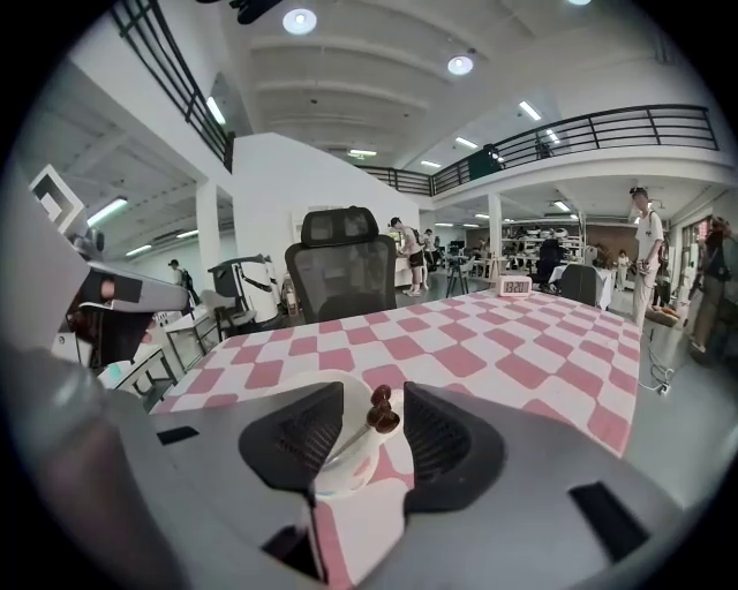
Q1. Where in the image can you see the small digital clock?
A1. [514, 286]

